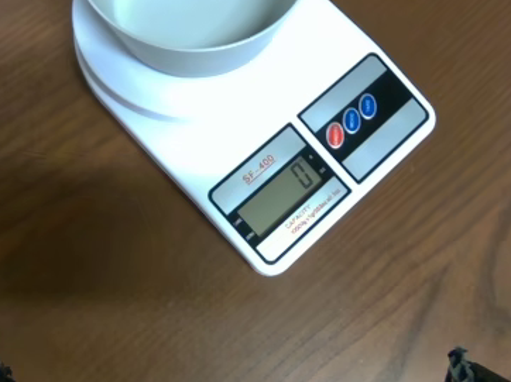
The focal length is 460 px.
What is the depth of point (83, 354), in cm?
26.0
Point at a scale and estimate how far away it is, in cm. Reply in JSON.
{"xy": [275, 137], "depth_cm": 27.1}
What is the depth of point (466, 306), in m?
0.275
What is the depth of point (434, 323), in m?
0.271
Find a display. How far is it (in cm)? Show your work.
Location: (298, 181)
Edge pixels: (249, 223), (312, 167)
Apparent size = √((312 − 249)² + (223 − 167)²) = 84 px
Actual size ≈ 5.1 cm
Distance = focal length × actual size / apparent size = 460 × 5.1 / 84 = 27.9 cm
